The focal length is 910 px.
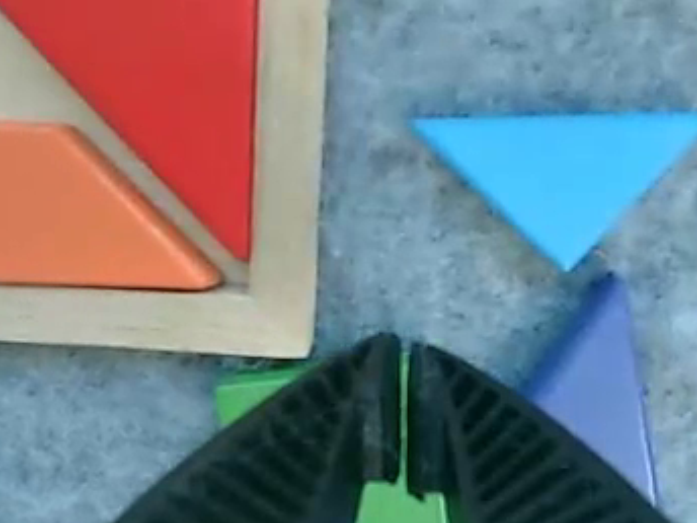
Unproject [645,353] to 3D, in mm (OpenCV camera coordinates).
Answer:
(50, 16, 152)

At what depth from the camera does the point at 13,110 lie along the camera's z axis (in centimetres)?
15.3

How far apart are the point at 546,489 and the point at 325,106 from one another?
77 mm

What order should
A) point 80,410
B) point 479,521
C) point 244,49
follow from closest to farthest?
1. point 479,521
2. point 244,49
3. point 80,410

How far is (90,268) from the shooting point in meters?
0.149

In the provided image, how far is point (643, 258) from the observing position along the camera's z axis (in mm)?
149

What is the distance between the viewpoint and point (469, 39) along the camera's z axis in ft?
0.478

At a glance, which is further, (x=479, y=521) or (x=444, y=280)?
(x=444, y=280)

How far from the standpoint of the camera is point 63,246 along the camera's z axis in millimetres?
149

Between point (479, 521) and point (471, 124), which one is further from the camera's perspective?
point (471, 124)

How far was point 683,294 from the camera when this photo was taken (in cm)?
15.0

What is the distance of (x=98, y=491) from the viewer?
6.57 inches

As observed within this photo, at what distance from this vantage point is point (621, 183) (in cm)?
13.9

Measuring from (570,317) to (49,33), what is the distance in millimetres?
94

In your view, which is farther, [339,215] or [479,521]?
[339,215]

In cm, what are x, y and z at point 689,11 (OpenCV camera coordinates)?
(5.5, -4.0, 14.1)

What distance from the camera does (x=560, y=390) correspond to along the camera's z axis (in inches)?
5.77

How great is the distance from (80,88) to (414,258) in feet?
0.192

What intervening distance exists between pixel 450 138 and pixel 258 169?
0.030 m

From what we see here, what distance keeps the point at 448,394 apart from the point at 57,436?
79 mm

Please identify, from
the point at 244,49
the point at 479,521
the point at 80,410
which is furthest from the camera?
the point at 80,410

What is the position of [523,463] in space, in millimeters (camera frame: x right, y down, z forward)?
(20, 22, 102)

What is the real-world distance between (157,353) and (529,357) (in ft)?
0.206
